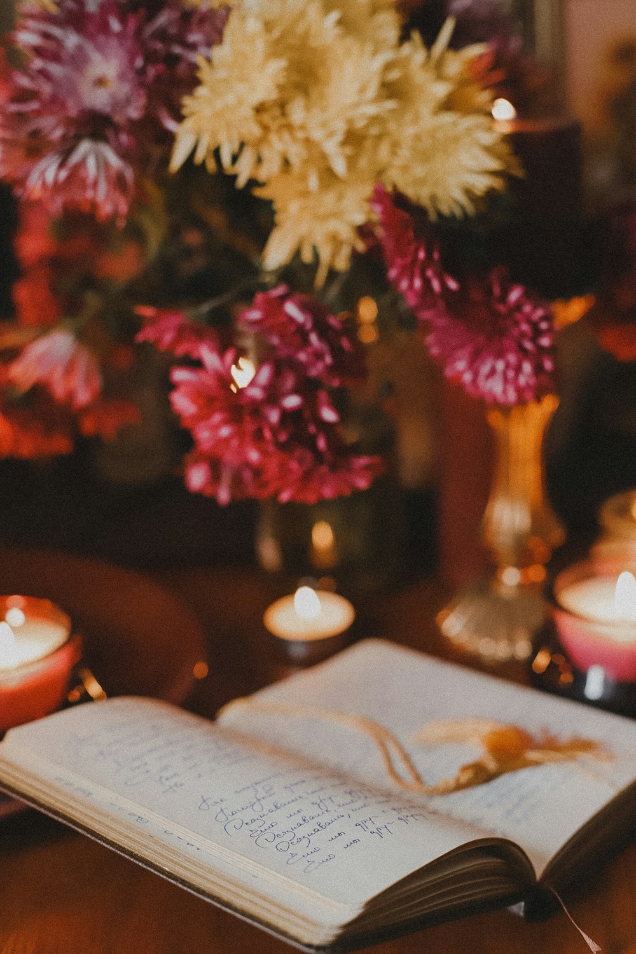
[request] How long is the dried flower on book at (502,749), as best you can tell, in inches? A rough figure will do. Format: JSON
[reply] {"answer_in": 3}
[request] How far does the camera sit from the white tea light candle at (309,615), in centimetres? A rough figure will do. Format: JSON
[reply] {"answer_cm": 64}
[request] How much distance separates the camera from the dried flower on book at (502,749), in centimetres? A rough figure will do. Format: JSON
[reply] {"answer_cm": 51}
